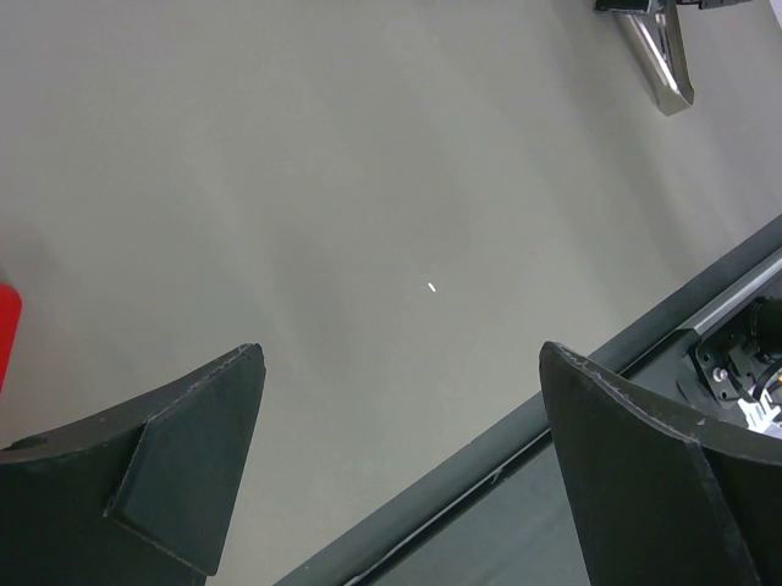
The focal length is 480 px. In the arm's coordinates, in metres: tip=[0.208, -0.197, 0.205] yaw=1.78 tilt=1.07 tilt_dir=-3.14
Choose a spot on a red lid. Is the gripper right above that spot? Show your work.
Red lid: pixel (9, 298)
Spot straight below the gripper: (304, 365)
Gap right in the image: about -0.165 m
Gap up in the image: about 0.035 m
Image right, in the arm's axes = (cos(yaw), sin(yaw)) = (cos(1.78), sin(1.78)) = (-0.208, 0.978)
Image up, in the arm's axes = (-sin(yaw), cos(yaw)) = (-0.978, -0.208)
Move = gap right * image right + gap up * image up = -0.165 * (-0.208, 0.978) + 0.035 * (-0.978, -0.208) = (0.000, -0.169) m
Goal = tip + move = (0.208, -0.197) + (0.000, -0.169) = (0.208, -0.366) m
Distance to move = sqrt(0.000^2 + (-0.169)^2) = 0.169 m
Lined up (within 0.02 m)? 0.169 >= 0.02, so no
